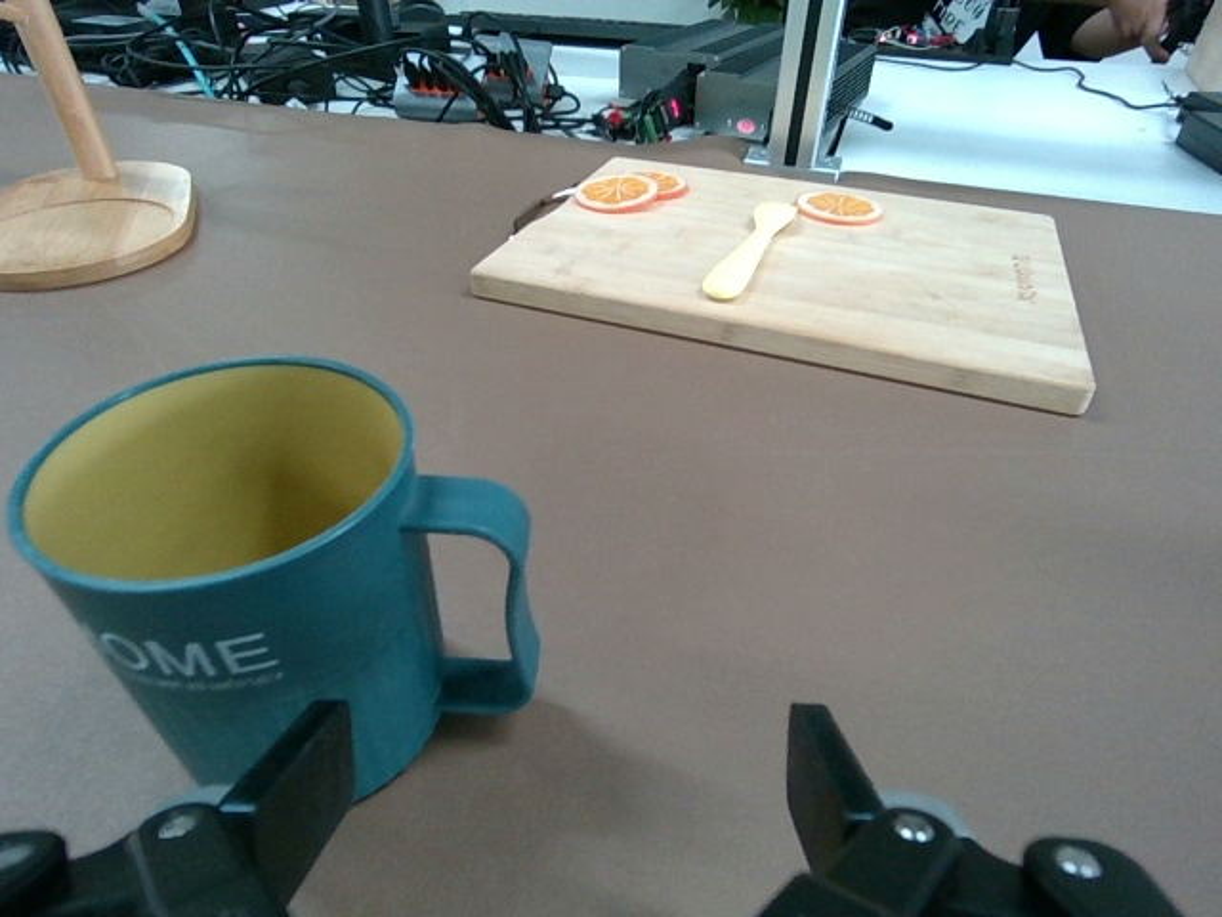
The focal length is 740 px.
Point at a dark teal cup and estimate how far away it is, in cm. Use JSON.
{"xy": [231, 520], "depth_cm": 21.5}
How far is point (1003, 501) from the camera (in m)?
0.302
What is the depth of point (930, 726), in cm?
22.1
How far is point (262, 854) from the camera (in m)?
0.113
